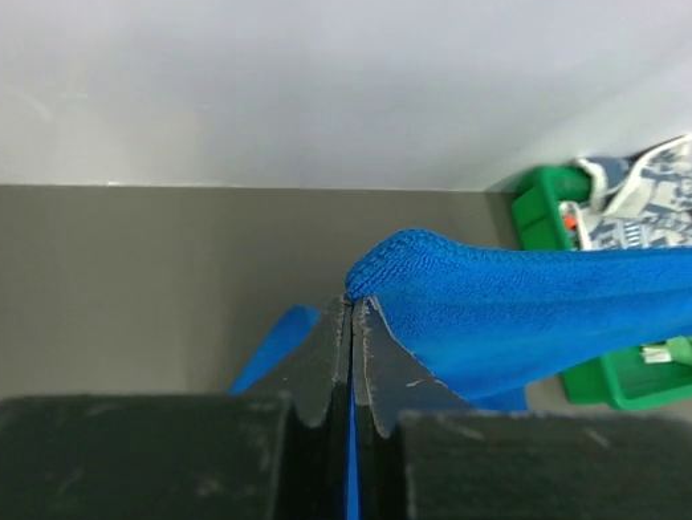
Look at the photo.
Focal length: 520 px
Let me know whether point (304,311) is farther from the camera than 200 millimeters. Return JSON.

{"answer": true}

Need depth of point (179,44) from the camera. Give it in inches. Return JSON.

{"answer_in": 9.9}

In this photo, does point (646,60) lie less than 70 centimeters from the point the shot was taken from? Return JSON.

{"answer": true}

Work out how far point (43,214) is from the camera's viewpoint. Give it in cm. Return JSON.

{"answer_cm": 33.2}

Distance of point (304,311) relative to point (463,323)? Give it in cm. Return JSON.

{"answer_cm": 23.4}

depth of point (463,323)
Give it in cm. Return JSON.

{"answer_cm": 17.1}

